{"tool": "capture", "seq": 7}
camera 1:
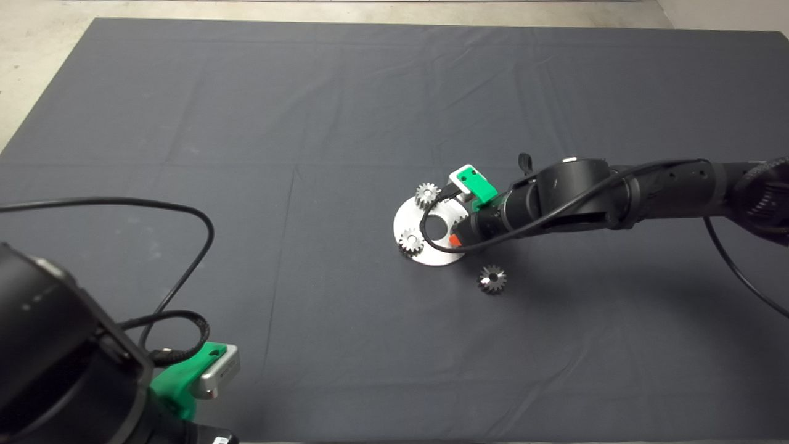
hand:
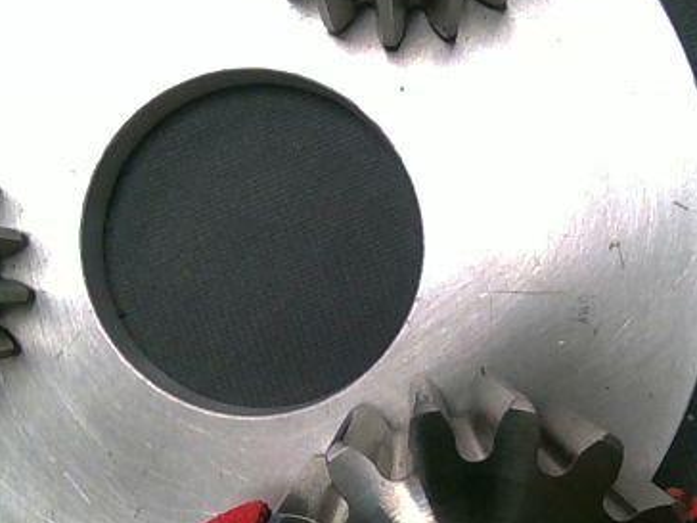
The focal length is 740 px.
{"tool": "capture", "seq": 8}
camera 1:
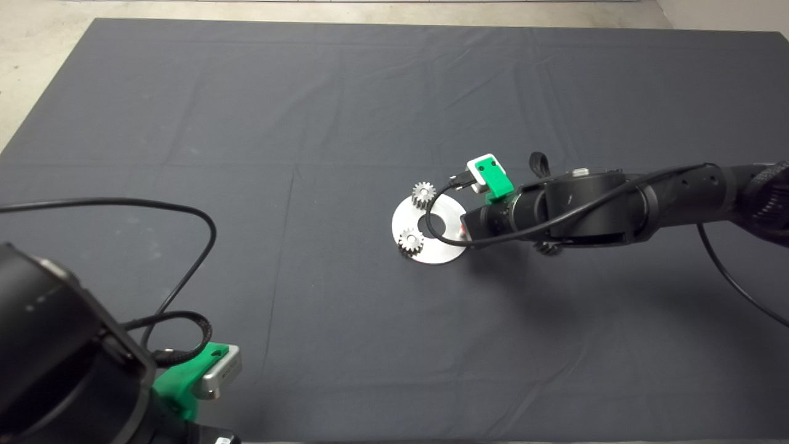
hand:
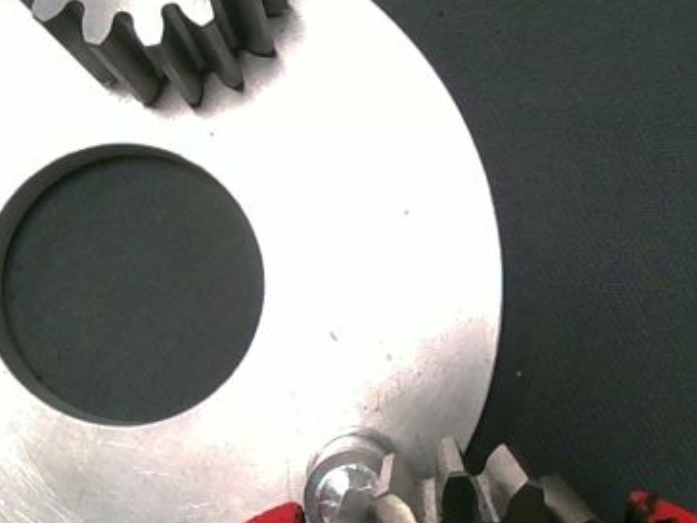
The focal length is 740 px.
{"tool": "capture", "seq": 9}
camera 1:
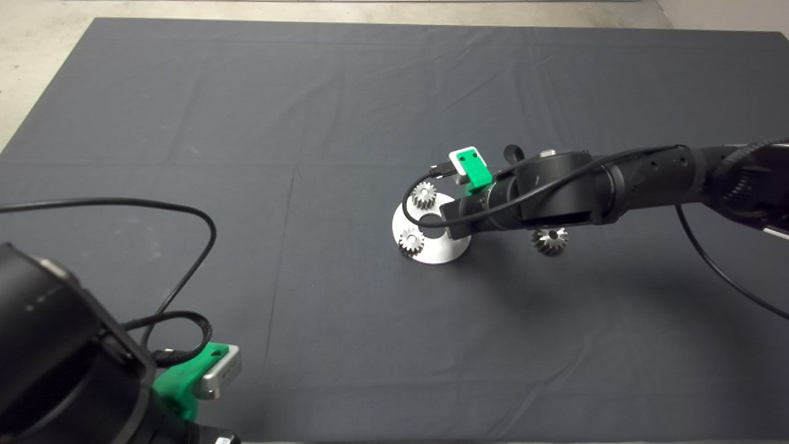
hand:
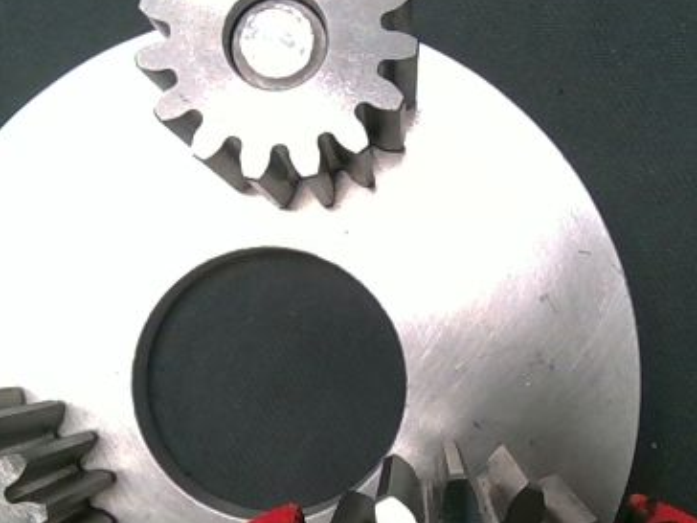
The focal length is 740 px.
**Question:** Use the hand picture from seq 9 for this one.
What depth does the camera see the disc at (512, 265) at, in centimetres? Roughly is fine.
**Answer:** Approximately 13 centimeters.

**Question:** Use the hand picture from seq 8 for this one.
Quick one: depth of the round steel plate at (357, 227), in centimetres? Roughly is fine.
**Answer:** Approximately 14 centimeters.

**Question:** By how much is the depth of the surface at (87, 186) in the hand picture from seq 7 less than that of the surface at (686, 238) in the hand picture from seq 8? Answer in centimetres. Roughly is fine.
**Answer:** 3 centimeters.

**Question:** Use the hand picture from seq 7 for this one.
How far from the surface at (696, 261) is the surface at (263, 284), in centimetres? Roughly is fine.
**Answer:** Approximately 7 centimeters.

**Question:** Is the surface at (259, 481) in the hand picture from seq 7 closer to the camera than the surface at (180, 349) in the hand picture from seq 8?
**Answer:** Yes.

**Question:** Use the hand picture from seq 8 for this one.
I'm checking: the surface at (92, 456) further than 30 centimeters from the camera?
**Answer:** No.

